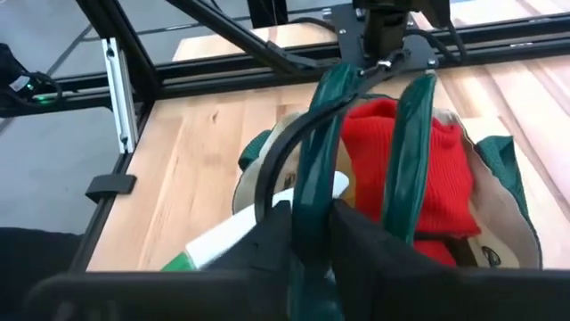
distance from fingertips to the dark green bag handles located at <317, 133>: 2.9 centimeters.
